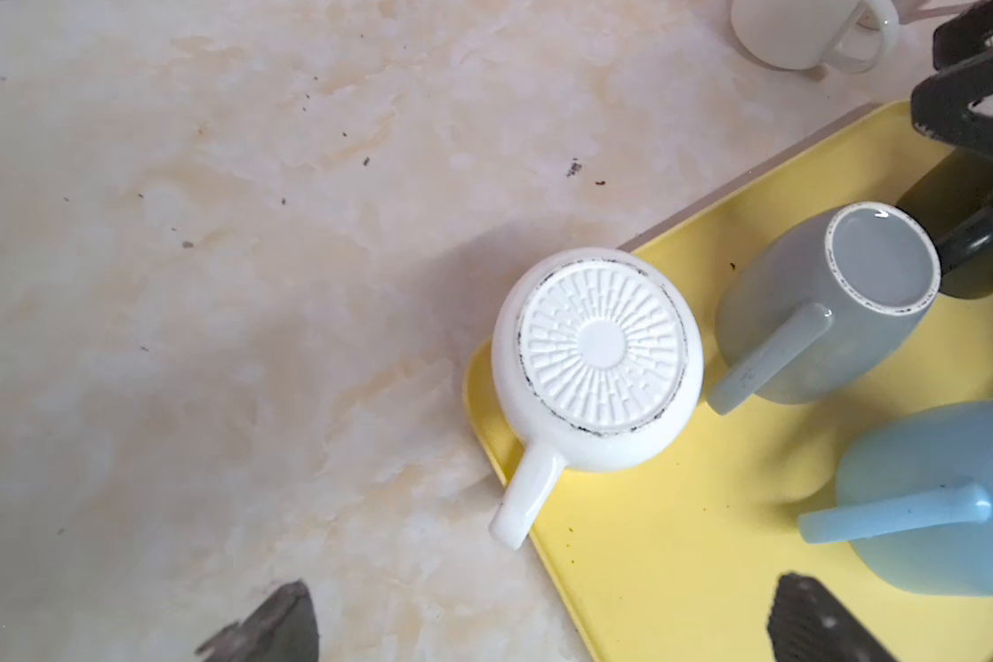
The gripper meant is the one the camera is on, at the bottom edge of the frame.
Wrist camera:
Query: Before grasping, in my camera's picture, do I need to go up or down to point straight at the white mug at pixel column 789, row 0?
Result: Up
Query: what sideways move puts the gripper in line with the white mug at pixel column 789, row 0?
Result: 16 centimetres right
Query: I need the distance between the fingertips and the yellow tray at pixel column 670, row 544.
Result: 24 centimetres
Query: I need the approach-axis distance from the fingertips to the white mug at pixel column 789, row 0.
Result: 36 centimetres
